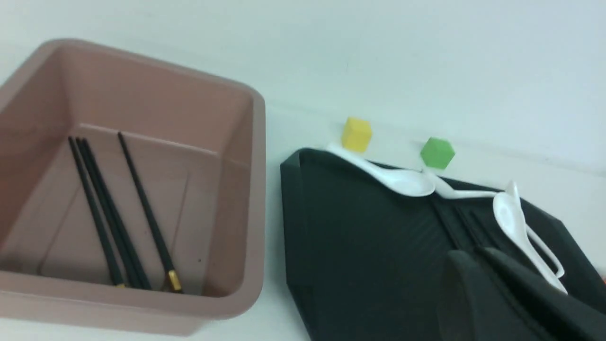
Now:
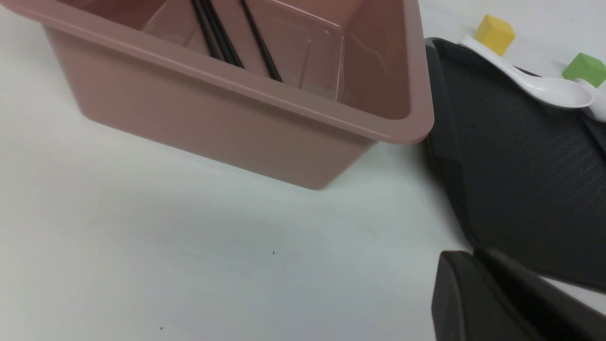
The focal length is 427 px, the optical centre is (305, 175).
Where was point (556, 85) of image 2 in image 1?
[407, 175]
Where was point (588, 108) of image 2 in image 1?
[433, 193]
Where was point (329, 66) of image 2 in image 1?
[206, 197]
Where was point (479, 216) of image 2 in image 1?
[332, 325]
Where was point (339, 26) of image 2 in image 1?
[216, 152]
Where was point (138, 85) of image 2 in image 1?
[14, 300]
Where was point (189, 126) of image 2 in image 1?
[64, 314]
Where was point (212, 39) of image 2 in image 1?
[95, 196]
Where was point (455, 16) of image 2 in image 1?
[327, 114]
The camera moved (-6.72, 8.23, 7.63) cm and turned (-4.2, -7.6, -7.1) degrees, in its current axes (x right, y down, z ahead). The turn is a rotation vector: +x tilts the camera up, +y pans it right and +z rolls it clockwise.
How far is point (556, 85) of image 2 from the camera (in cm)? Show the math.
Match in image 1: (407, 175)
Lens distortion: small
Corrected for the turn = (407, 175) rotated by (4.2, 7.6, 7.1) degrees = (470, 160)
Disparity in x = 470 - 556 = -86 px
Pixels from centre = 470 - 305 = 165 px
Depth = (focal length * move right - pixels from centre * move ahead) / disparity = (427 * (-6.72) - 165 * 7.63) / (-86) = (-2869.44 - 1258.95) / (-86) = -4128.39 / (-86) = 48.0 cm
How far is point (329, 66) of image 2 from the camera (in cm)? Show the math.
Match in image 1: (206, 197)
Lens distortion: small
Corrected for the turn = (206, 197) rotated by (4.2, 7.6, 7.1) degrees = (264, 157)
Disparity in y = 157 - 66 = 91 px
Pixels from centre = 157 - 175 = -18 px
Depth = (focal length * move down - pixels from centre * move ahead) / disparity = (427 * 8.23 - (-18) * 7.63) / 91 = (3514.21 - (-137.34)) / 91 = 3651.55 / 91 = 40.1 cm
